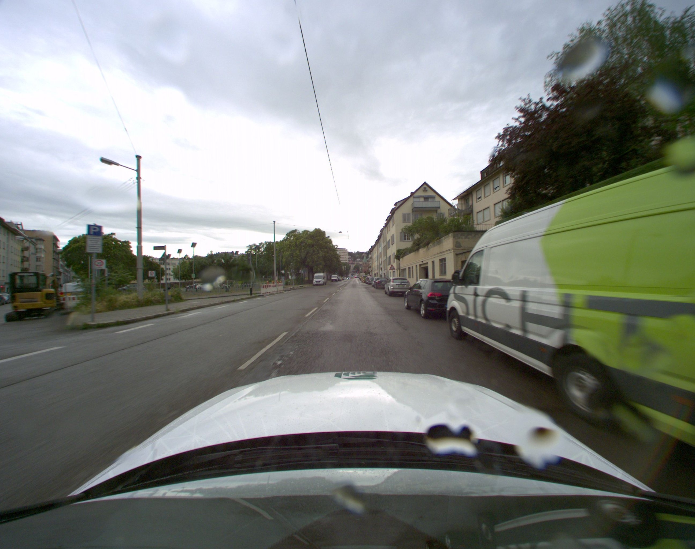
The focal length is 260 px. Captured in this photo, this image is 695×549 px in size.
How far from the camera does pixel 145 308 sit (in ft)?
49.3

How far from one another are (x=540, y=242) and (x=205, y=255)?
45969mm

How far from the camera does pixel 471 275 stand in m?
5.95

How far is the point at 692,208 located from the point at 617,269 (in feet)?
2.21

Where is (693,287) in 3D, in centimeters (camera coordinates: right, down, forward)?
(250, 11, 191)

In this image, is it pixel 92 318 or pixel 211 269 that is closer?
pixel 92 318

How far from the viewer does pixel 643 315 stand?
2.20m

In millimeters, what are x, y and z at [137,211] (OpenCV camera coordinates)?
(-13950, -3943, 16914)

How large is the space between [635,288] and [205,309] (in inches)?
603

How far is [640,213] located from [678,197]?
276 millimetres

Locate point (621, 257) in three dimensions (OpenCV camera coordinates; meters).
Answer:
(2.53, -0.14, 2.44)

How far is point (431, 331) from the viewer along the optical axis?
7052 millimetres

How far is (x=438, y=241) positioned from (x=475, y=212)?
16692mm

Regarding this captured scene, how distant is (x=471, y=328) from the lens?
5.52 m

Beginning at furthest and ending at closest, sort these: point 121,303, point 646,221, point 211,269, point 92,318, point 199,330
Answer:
1. point 211,269
2. point 121,303
3. point 92,318
4. point 199,330
5. point 646,221

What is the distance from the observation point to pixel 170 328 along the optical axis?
28.0ft

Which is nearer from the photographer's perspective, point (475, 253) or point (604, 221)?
point (604, 221)

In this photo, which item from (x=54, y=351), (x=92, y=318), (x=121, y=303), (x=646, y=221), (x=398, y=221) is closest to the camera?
(x=646, y=221)

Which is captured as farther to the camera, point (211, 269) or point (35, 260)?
point (35, 260)

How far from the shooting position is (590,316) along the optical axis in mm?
2669

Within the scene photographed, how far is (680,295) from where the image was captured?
6.49 feet

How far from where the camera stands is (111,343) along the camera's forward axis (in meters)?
6.63

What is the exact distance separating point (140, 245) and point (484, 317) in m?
20.5
